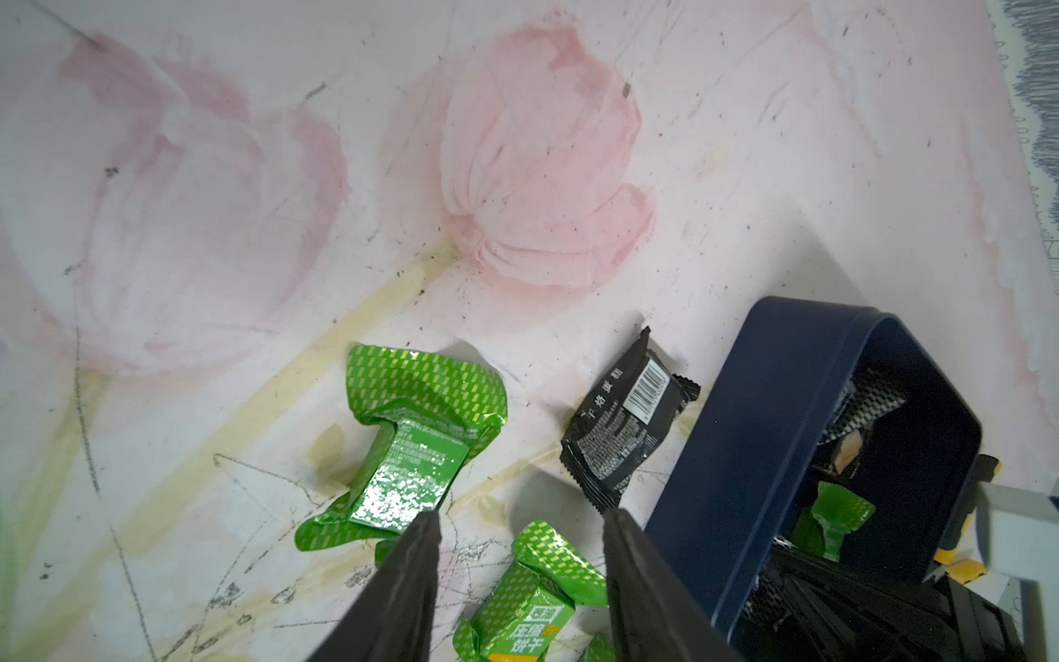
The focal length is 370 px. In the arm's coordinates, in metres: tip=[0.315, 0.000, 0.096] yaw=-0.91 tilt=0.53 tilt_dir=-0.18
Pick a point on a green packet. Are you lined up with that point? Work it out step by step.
Green packet: at (436, 401)
Spot straight below the gripper: (459, 432)
Gap right in the picture ≈ -0.008 m
Gap up in the picture ≈ 0.011 m
Picture right, in the arm's axes = (cos(yaw), sin(yaw)) = (cos(-0.91), sin(-0.91)) = (0.614, -0.790)
Picture up, in the arm's axes = (-sin(yaw), cos(yaw)) = (0.790, 0.614)
Move = gap right × picture right + gap up × picture up = -0.008 × (0.614, -0.790) + 0.011 × (0.790, 0.614) = (0.004, 0.013) m
Goal = tip + move = (0.315, 0.000) + (0.004, 0.013) = (0.319, 0.013) m
Distance to move = √(0.004² + 0.013²) = 0.014 m
Lined up (within 0.02 m)? 0.014 < 0.02, so yes
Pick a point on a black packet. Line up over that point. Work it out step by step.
Black packet: at (630, 407)
Spot straight below the gripper: (459, 432)
Gap right in the picture ≈ 0.082 m
Gap up in the picture ≈ 0.001 m
Picture right, in the arm's axes = (cos(yaw), sin(yaw)) = (cos(-0.91), sin(-0.91)) = (0.614, -0.790)
Picture up, in the arm's axes = (-sin(yaw), cos(yaw)) = (0.790, 0.614)
Move = gap right × picture right + gap up × picture up = 0.082 × (0.614, -0.790) + 0.001 × (0.790, 0.614) = (0.051, -0.064) m
Goal = tip + move = (0.315, 0.000) + (0.051, -0.064) = (0.366, -0.064) m
Distance to move = √(0.051² + (-0.064)²) = 0.082 m
Lined up before the move (within 0.02 m)? 0.082 ≥ 0.02, so no
